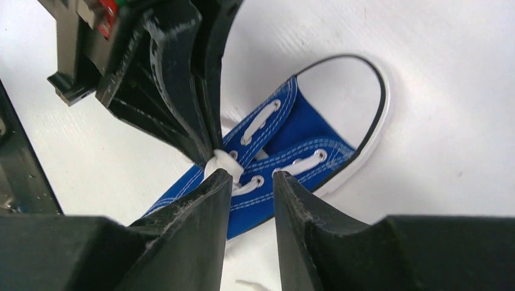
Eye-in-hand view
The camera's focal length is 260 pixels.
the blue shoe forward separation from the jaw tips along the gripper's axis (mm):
43
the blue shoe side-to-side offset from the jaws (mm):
right: 28
